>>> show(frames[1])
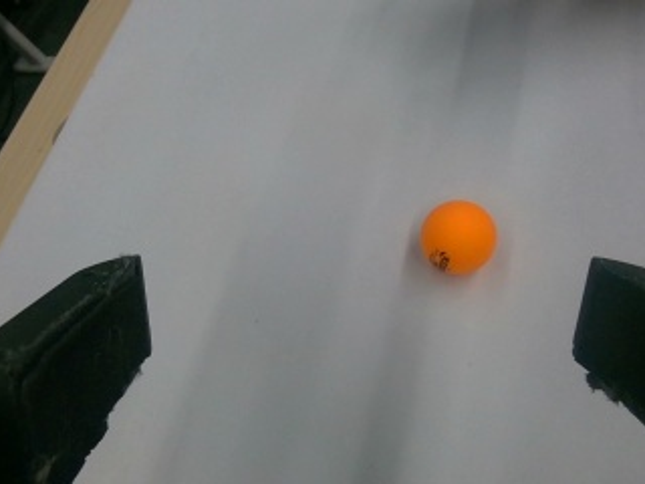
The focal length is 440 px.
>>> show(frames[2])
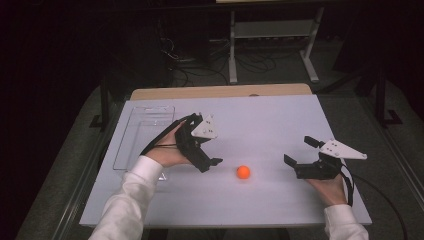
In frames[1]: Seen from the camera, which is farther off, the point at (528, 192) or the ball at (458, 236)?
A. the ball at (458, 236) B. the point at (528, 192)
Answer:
B.
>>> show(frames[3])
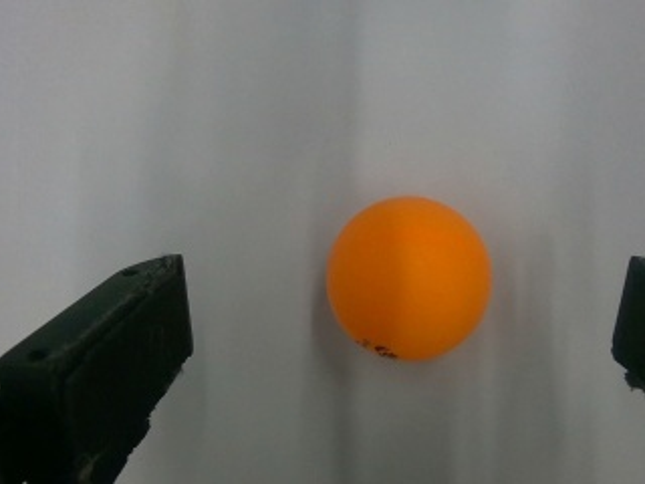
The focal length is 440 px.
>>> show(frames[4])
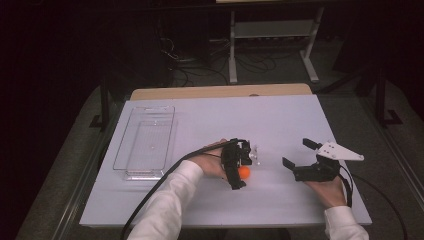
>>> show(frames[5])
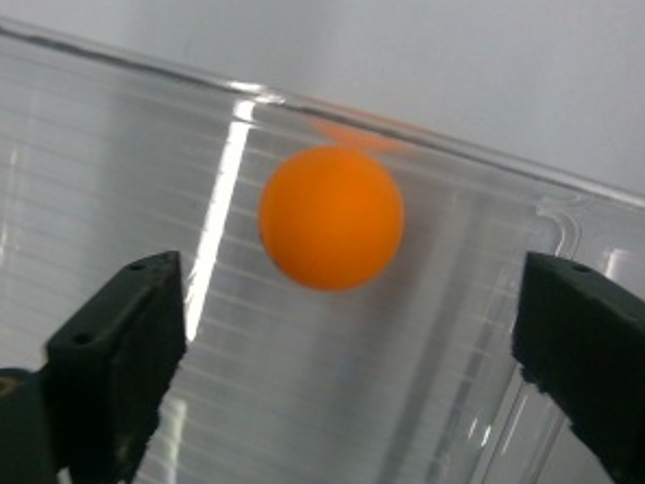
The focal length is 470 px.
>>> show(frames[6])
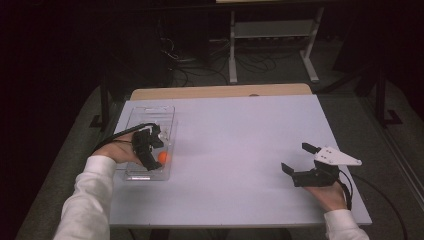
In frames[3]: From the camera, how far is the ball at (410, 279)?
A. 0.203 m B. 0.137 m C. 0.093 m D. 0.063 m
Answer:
C.
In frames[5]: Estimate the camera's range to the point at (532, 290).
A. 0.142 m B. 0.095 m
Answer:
B.
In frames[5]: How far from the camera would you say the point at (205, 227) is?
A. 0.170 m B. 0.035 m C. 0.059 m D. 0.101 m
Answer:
A.
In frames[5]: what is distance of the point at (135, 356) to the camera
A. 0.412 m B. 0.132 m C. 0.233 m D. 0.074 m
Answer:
D.
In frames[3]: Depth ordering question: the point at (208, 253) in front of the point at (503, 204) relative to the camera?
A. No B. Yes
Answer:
A.
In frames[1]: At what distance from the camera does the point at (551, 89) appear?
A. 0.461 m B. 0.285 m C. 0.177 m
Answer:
B.
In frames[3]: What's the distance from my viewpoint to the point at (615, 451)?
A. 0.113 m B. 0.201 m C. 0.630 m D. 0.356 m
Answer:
A.
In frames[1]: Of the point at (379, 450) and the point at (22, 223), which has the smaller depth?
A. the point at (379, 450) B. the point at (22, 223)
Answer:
A.
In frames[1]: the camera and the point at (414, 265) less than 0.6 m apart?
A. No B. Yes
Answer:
B.
